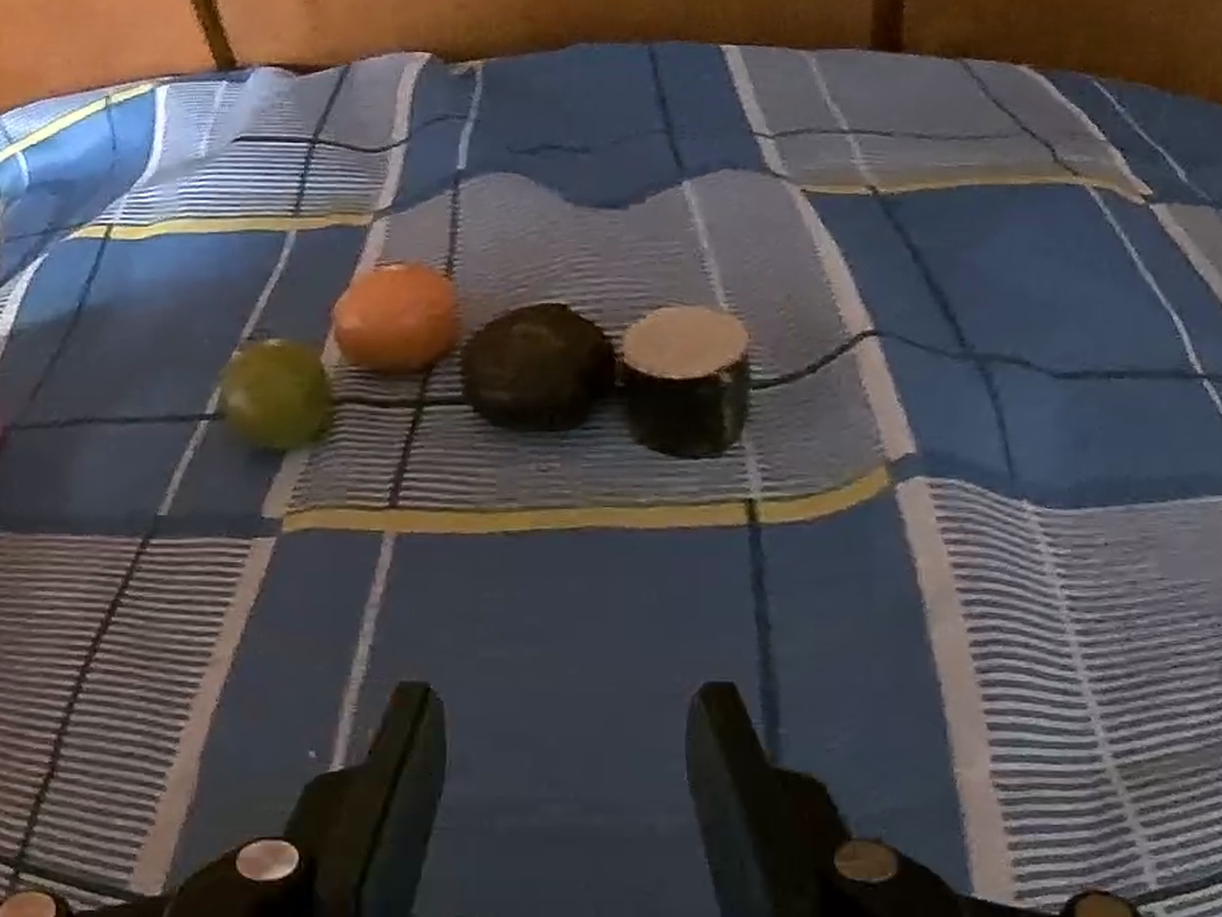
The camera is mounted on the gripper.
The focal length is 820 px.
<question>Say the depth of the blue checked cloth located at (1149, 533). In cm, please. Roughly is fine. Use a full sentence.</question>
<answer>The estimated depth of the blue checked cloth located at (1149, 533) from the camera is 18 centimeters.</answer>
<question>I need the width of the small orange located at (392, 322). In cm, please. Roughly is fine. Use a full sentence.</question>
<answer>The real width of the small orange located at (392, 322) is roughly 4 centimeters.</answer>
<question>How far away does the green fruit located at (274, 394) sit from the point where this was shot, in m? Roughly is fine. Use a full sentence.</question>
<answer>The green fruit located at (274, 394) lies at roughly 0.22 meters from the camera.</answer>
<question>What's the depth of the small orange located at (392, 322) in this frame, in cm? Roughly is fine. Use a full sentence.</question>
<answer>Along the camera's viewing axis, the small orange located at (392, 322) is 24 centimeters out.</answer>
